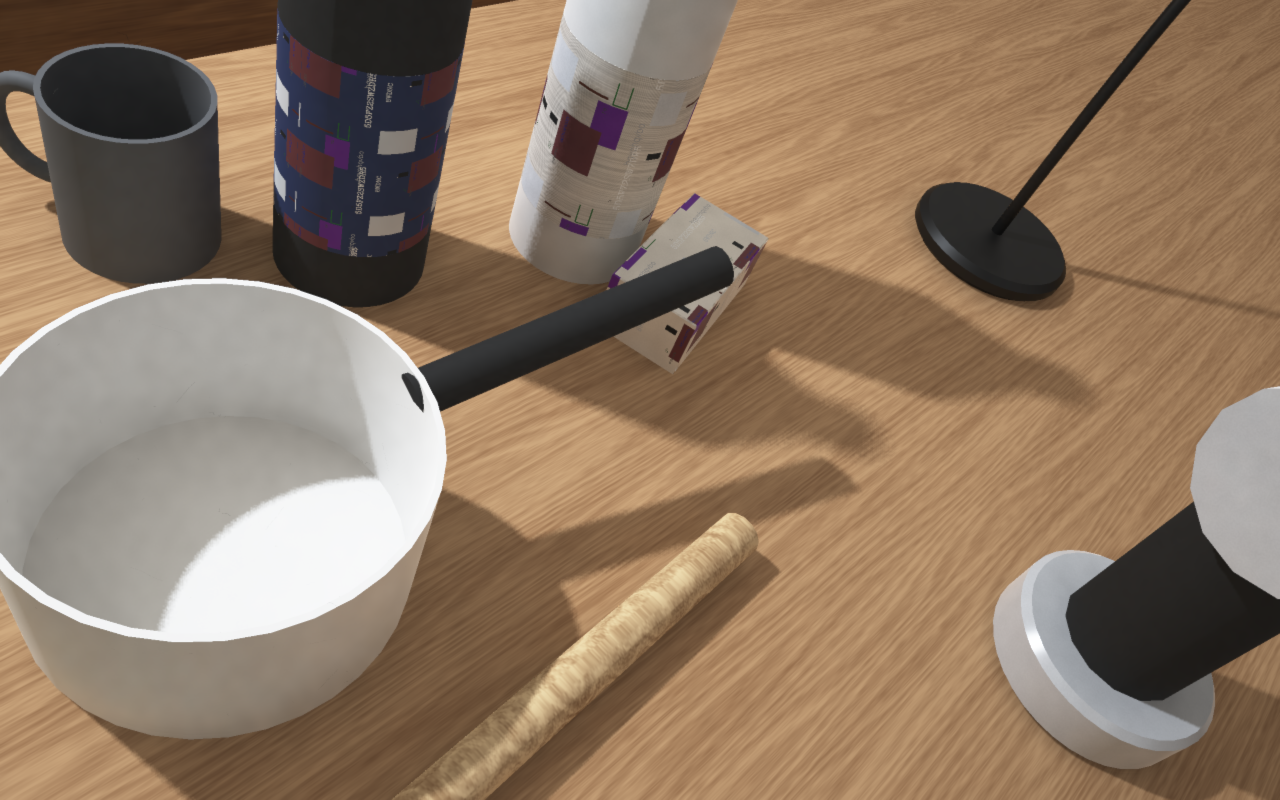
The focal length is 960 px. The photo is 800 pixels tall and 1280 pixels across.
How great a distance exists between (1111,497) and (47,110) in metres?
0.660

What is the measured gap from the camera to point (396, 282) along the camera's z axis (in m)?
0.557

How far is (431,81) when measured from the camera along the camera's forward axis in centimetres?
46.0

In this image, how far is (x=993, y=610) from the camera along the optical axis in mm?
556

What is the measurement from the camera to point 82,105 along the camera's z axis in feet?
1.656

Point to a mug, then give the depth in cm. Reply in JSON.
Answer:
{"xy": [126, 183], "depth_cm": 47.1}

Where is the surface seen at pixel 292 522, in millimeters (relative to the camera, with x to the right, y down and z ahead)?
(-165, 58, 456)

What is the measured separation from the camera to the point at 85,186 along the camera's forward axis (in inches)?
18.59

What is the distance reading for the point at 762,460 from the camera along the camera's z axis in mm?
576

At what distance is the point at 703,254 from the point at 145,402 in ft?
0.902

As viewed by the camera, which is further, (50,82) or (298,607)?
(50,82)

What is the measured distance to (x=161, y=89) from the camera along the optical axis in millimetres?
517

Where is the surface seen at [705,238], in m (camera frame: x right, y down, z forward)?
(0.042, -0.104, 0.621)

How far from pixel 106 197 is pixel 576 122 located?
244 millimetres

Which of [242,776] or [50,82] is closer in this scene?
[242,776]

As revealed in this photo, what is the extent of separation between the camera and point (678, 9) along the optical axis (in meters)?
0.484

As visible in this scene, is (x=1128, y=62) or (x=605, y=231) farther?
(x=1128, y=62)

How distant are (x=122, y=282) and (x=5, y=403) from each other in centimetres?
16.9
